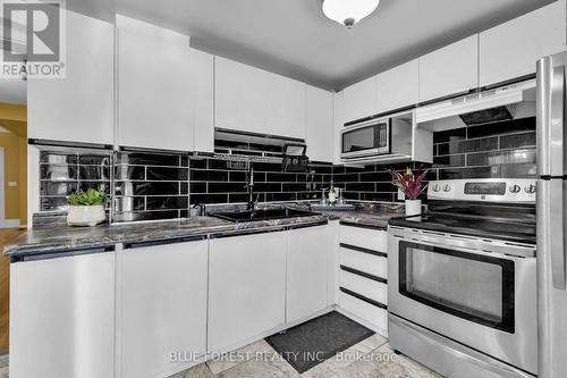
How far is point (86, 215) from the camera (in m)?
1.584
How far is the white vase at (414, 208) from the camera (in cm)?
210.4
